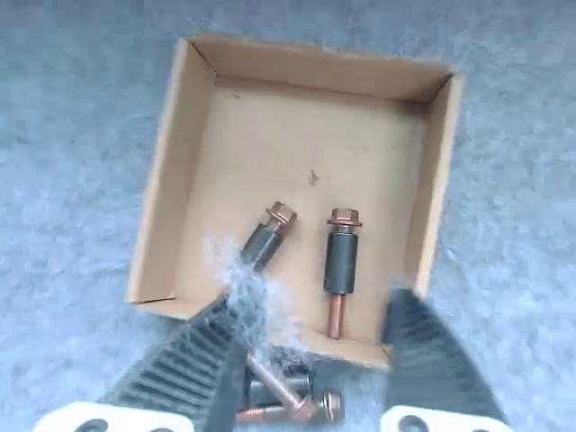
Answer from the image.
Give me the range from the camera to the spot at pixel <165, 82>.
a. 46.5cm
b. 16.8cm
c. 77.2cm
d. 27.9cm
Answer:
d. 27.9cm
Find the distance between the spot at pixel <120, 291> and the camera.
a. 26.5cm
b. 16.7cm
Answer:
a. 26.5cm
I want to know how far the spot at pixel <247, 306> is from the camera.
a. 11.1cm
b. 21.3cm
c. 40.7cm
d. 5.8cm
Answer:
a. 11.1cm
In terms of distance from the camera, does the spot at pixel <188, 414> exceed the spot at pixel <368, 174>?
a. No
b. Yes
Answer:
a. No
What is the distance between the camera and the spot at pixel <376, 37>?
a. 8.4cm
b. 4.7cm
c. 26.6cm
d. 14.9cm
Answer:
c. 26.6cm
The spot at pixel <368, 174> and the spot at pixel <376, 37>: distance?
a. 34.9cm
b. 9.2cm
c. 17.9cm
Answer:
b. 9.2cm
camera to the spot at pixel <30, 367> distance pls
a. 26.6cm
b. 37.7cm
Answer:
a. 26.6cm
